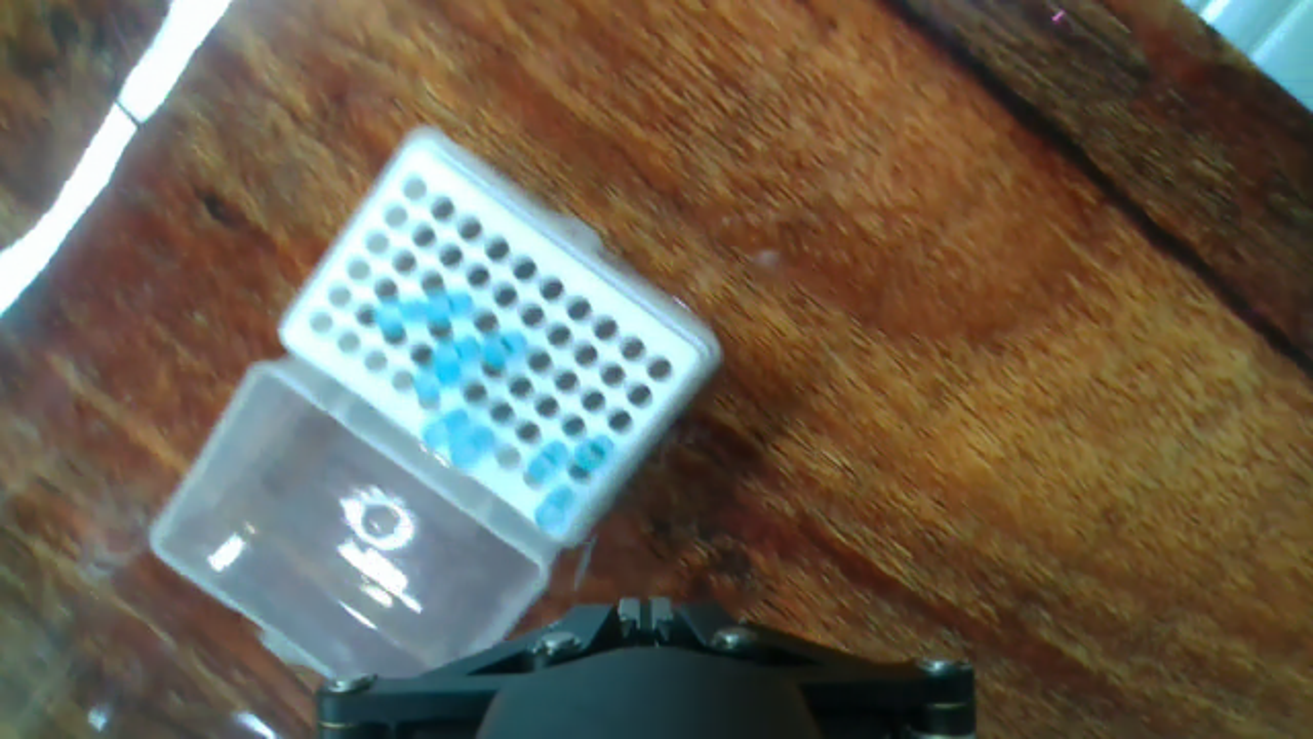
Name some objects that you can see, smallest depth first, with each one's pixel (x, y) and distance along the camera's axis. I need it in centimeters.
blue pipette tip: [554, 514], 28.9 cm
white pipette tip box: [468, 384], 29.2 cm

